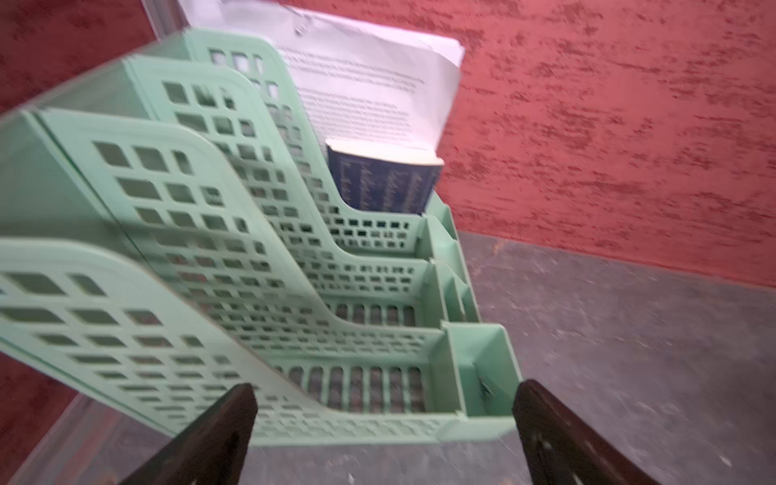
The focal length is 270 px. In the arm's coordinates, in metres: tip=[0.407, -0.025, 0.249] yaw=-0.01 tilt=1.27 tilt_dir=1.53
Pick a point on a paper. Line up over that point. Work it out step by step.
Paper: pixel (376, 86)
Going straight down, the gripper lands: below the image
Gap right in the image: about -0.011 m
Gap up in the image: about 0.251 m
Image right, in the arm's axes = (cos(yaw), sin(yaw)) = (cos(-0.01), sin(-0.01)) = (1.000, -0.010)
Image up, in the arm's axes = (-sin(yaw), cos(yaw)) = (0.010, 1.000)
Move = gap right * image right + gap up * image up = -0.011 * (1.000, -0.010) + 0.251 * (0.010, 1.000) = (-0.008, 0.251) m
Target = tip + move = (0.407, -0.025) + (-0.008, 0.251) = (0.399, 0.226) m
Length of the move = sqrt((-0.008)^2 + 0.251^2) = 0.251 m
Lined up to begin with (within 0.02 m)? 0.251 >= 0.02, so no
